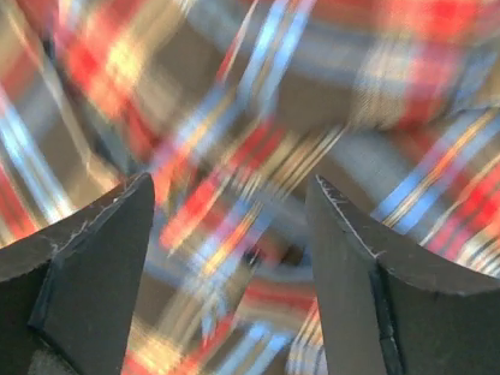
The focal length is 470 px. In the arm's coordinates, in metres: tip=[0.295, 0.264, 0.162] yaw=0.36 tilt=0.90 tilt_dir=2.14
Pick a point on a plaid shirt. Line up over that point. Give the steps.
Plaid shirt: pixel (231, 19)
Spot straight below the gripper: (294, 158)
Offset right in the picture ≈ -0.038 m
Offset up in the picture ≈ 0.083 m
Picture right, in the arm's axes = (cos(yaw), sin(yaw)) = (cos(0.36), sin(0.36)) = (0.936, 0.352)
Picture up, in the arm's axes = (-sin(yaw), cos(yaw)) = (-0.352, 0.936)
Move = offset right × picture right + offset up × picture up = -0.038 × (0.936, 0.352) + 0.083 × (-0.352, 0.936) = (-0.065, 0.064) m
New position = tip + move = (0.295, 0.264) + (-0.065, 0.064) = (0.230, 0.328) m
Length of the move = √((-0.065)² + 0.064²) = 0.091 m
Lined up to begin with (within 0.02 m)? 0.091 ≥ 0.02, so no
